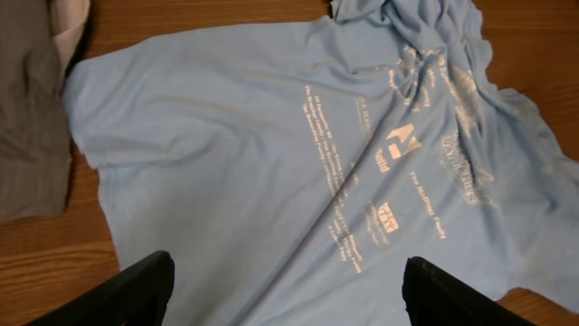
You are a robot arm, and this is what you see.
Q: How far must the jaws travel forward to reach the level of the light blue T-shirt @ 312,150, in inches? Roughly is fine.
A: 10in
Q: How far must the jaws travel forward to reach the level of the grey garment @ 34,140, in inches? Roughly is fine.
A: 6in
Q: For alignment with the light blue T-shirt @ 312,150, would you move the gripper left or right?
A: right
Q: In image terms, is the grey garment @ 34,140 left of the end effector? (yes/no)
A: yes
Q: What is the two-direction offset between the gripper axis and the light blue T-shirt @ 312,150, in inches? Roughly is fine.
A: right: 1in; down: 3in
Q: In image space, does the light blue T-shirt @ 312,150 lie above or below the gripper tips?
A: above
